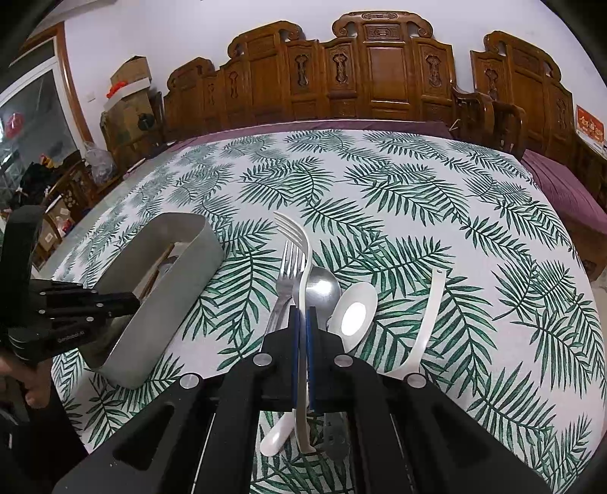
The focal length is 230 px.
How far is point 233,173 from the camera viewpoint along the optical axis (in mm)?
457

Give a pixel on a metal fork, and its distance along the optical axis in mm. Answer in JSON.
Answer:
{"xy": [286, 266], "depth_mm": 244}

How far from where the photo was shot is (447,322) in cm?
16.8

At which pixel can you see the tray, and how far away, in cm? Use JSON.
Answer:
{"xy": [186, 266], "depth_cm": 21.3}

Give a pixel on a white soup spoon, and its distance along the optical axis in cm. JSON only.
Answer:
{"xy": [433, 315], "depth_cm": 15.9}

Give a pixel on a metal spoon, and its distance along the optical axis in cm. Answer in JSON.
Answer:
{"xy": [323, 285], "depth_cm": 19.9}

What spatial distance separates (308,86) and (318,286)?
127.3cm

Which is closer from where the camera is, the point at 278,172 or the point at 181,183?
the point at 278,172

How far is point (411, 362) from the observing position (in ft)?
0.473

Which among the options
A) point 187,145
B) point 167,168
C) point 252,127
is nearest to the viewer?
point 167,168

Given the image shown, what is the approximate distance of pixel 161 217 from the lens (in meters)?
0.279

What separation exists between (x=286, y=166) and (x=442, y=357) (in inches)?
15.97

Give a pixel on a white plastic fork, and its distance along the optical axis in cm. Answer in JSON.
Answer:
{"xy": [300, 236], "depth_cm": 16.9}

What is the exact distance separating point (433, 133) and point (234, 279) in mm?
995

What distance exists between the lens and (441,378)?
13.7 cm

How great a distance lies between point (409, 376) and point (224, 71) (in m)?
1.751

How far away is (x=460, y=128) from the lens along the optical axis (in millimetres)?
673

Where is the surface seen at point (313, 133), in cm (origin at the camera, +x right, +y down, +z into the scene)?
(3.1, -33.0, 56.7)

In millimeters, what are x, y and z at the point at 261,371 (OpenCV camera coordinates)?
(-14, 39, 73)

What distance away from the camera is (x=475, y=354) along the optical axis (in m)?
0.140

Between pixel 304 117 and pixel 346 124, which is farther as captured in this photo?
pixel 304 117

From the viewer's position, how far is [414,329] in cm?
17.2
